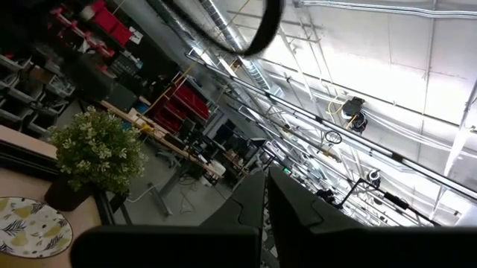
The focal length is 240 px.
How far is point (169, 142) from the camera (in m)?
2.45
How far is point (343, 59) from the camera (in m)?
3.29
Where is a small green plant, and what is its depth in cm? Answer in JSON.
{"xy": [98, 152], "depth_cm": 43.8}
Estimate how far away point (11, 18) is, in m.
0.16
